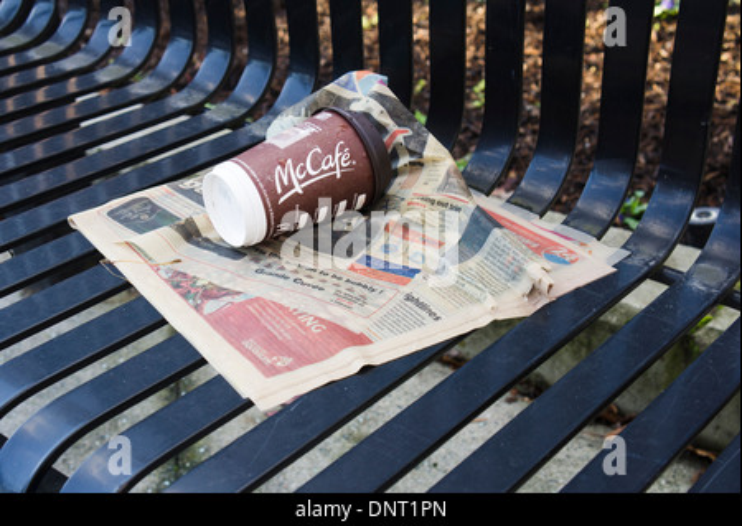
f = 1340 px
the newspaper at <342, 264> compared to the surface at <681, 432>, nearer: surface at <681, 432>
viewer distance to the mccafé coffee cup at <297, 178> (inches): 36
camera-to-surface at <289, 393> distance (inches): 31
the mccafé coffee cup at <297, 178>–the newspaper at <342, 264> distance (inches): 3
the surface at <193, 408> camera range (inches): 31
